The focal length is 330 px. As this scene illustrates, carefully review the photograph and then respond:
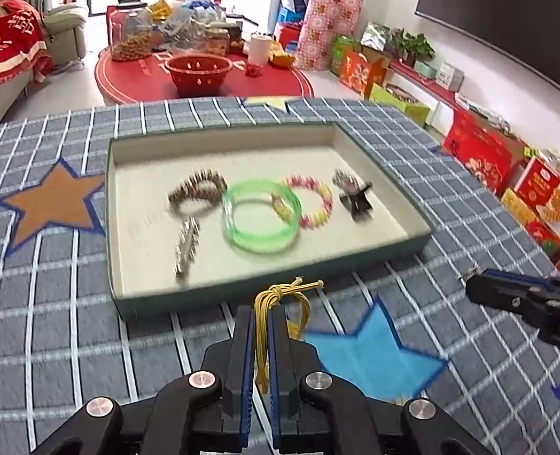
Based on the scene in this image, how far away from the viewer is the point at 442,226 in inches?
14.24

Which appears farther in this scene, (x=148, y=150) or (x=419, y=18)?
(x=419, y=18)

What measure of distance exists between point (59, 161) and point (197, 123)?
197 mm

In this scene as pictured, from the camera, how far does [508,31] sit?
4.319 feet

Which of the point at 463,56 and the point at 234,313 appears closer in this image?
the point at 234,313

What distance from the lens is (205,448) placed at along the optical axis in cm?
6.2

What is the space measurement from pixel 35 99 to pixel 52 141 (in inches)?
74.13

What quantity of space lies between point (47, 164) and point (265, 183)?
269 millimetres

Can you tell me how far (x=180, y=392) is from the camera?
66 millimetres

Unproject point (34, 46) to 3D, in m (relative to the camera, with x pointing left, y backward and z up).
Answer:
(1.461, -1.351, 1.112)

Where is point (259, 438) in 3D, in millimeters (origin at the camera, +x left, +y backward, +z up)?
(11, -175, -131)

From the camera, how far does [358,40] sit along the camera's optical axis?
7.950 feet

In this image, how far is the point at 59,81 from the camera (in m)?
1.793

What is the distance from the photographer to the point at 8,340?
17.5cm

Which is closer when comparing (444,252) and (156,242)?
(156,242)

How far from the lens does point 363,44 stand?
236.2 cm

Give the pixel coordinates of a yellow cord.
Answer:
(263, 303)

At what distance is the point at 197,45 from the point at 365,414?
4.193ft
